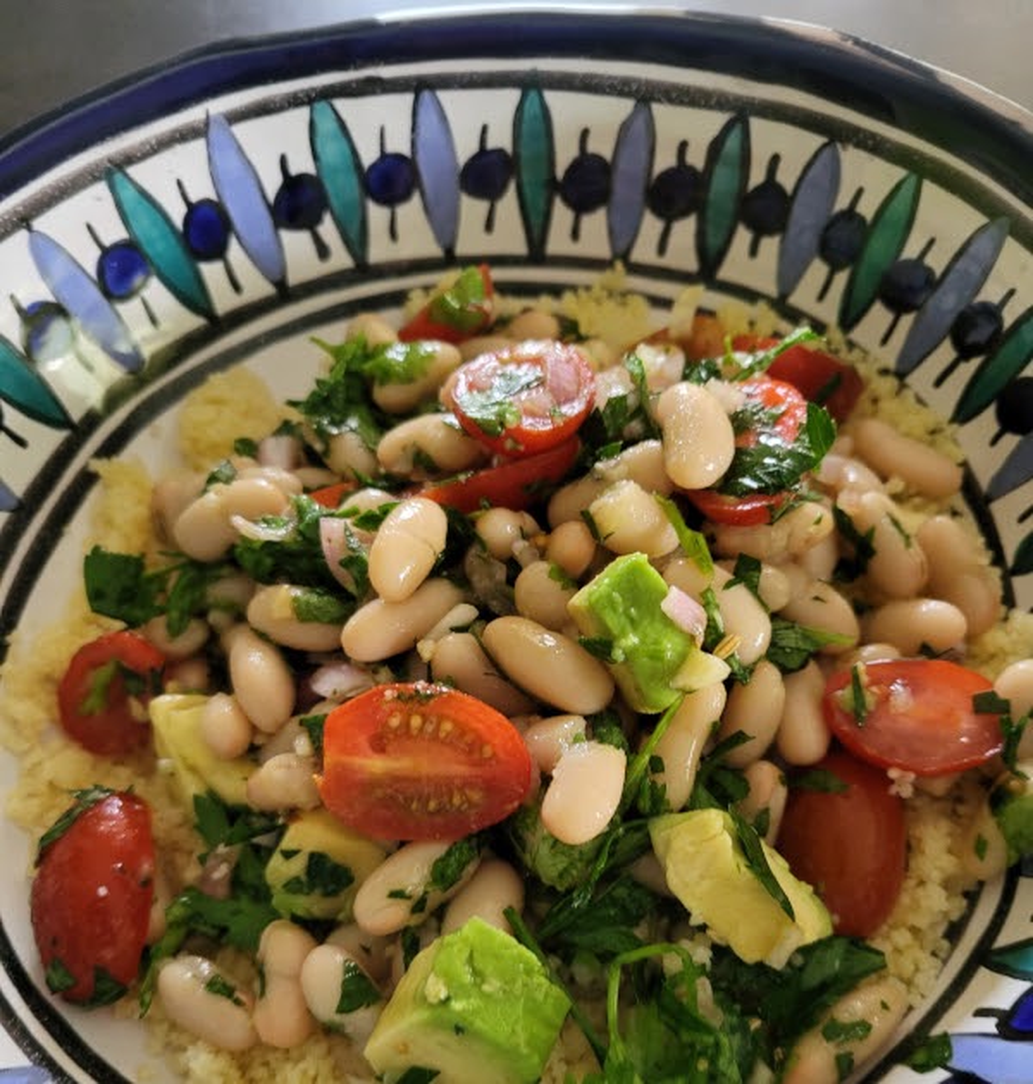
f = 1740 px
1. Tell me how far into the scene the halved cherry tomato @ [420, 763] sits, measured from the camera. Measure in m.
About 0.226 metres from the camera.
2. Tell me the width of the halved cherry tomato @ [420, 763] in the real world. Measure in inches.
Looks like 0.8 inches.
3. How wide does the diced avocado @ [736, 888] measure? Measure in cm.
About 1.3 centimetres, judging by the image.
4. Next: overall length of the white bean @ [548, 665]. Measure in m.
I'd guess 0.019 metres.
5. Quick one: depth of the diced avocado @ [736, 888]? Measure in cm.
22.2 centimetres or so.
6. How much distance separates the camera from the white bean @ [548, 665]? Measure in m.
It's 0.229 metres away.
